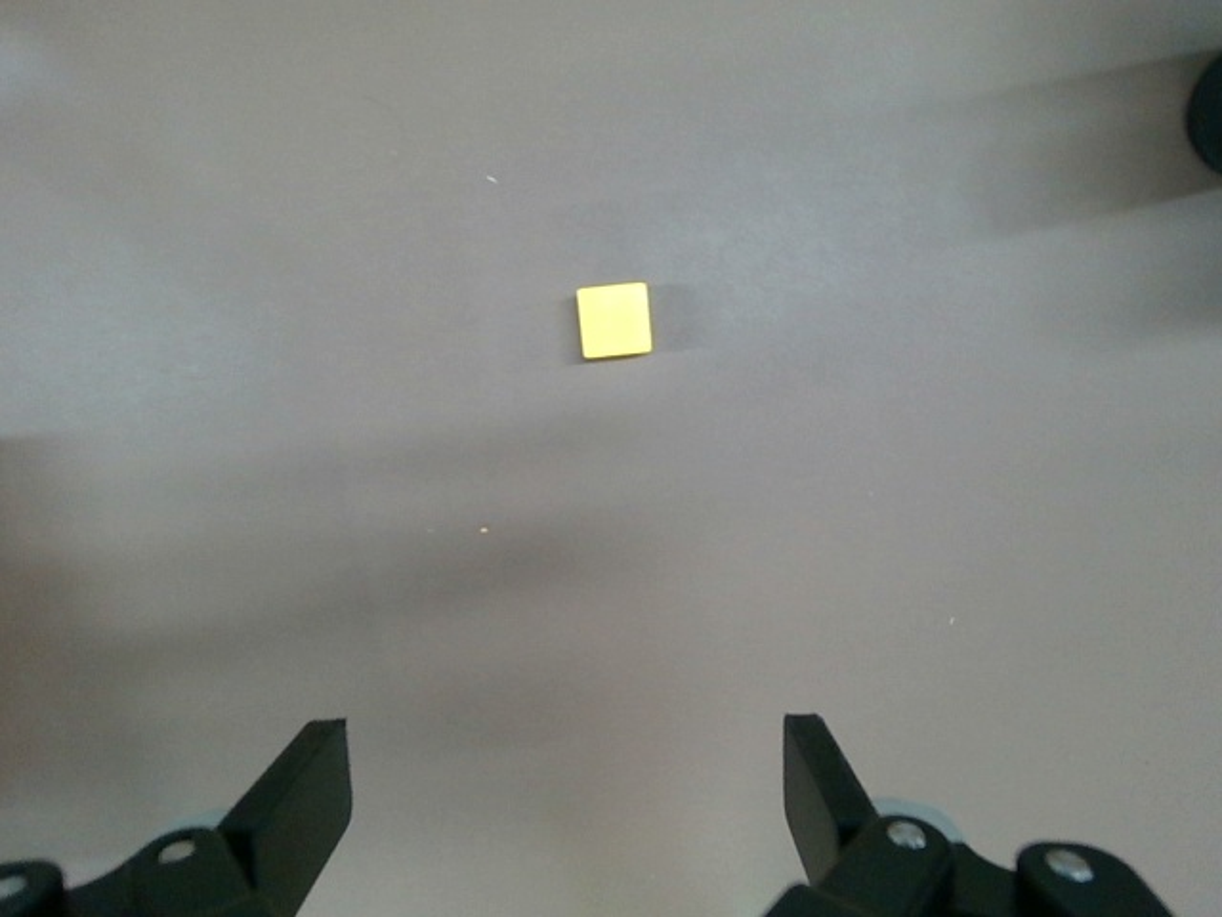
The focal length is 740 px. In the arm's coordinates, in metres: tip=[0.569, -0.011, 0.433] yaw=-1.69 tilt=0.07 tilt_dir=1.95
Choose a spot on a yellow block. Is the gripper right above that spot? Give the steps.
Yellow block: pixel (613, 321)
Going straight down, the gripper lands at: (631, 454)
Gap right in the picture ≈ -0.010 m
Gap up in the picture ≈ 0.103 m
Picture right, in the arm's axes = (cos(yaw), sin(yaw)) = (cos(-1.69), sin(-1.69)) = (-0.119, -0.993)
Picture up, in the arm's axes = (-sin(yaw), cos(yaw)) = (0.993, -0.119)
Move = gap right * picture right + gap up * picture up = -0.010 * (-0.119, -0.993) + 0.103 * (0.993, -0.119) = (0.103, -0.002) m
Goal = tip + move = (0.569, -0.011) + (0.103, -0.002) = (0.672, -0.013) m
Distance to move = sqrt(0.103^2 + (-0.002)^2) = 0.103 m
Lined up (within 0.02 m)? 0.103 >= 0.02, so no
